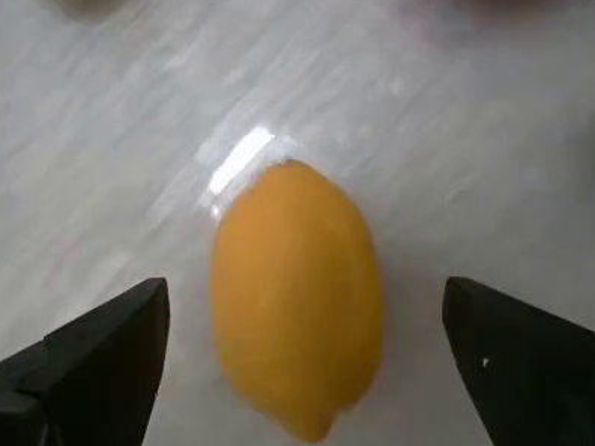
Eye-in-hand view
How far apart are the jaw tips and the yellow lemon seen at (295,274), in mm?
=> About 16 millimetres.
